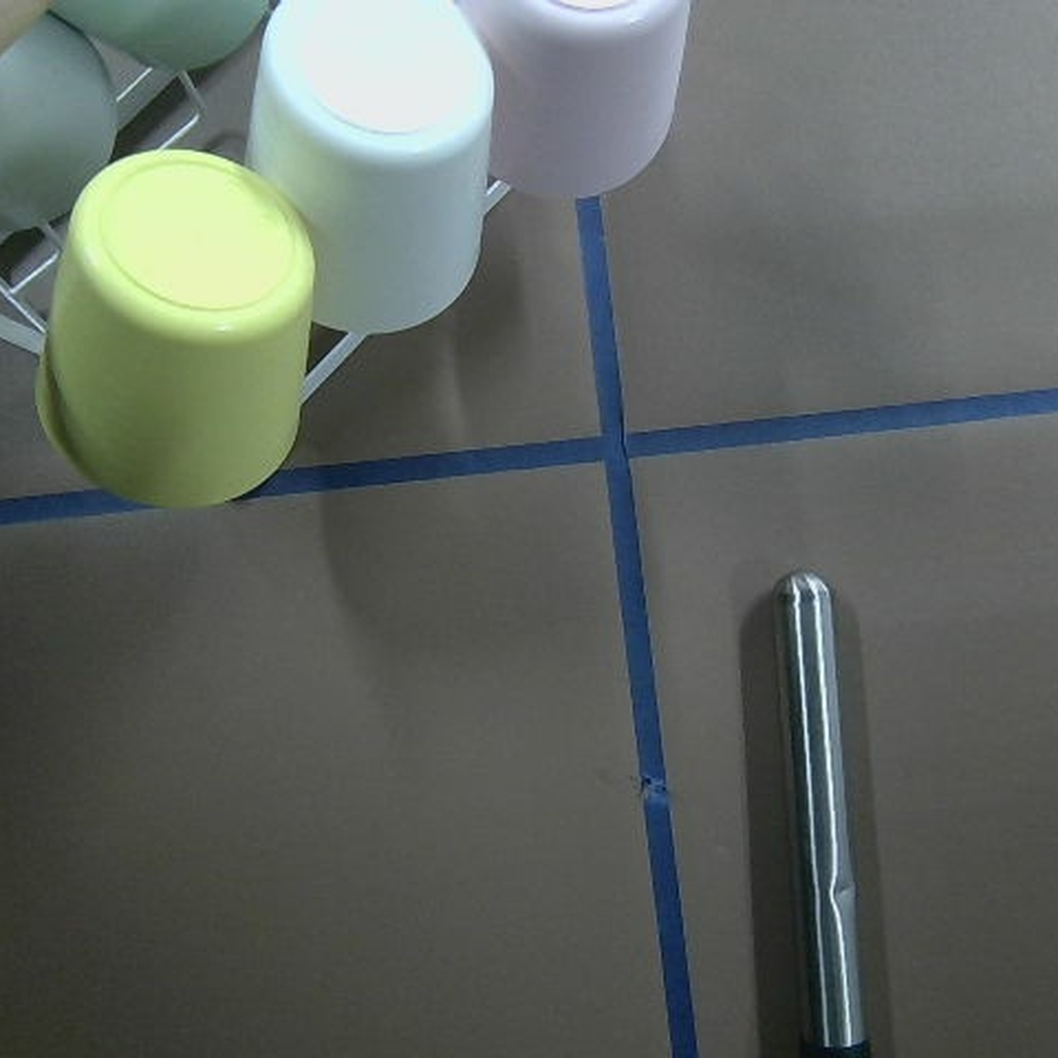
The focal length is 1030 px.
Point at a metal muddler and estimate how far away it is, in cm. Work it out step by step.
Pixel: (832, 1019)
Endpoints: (791, 818), (844, 814)
Size in pixels = sqrt((844 - 791)^2 + (818 - 814)^2) = 53 px
Actual size ≈ 1.9 cm
Depth = focal length * actual size / size in pixels = 1030 * 1.9 / 53 = 36.9 cm
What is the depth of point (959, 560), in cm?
40.4
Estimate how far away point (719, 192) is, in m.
0.409
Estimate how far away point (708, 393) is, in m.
0.404
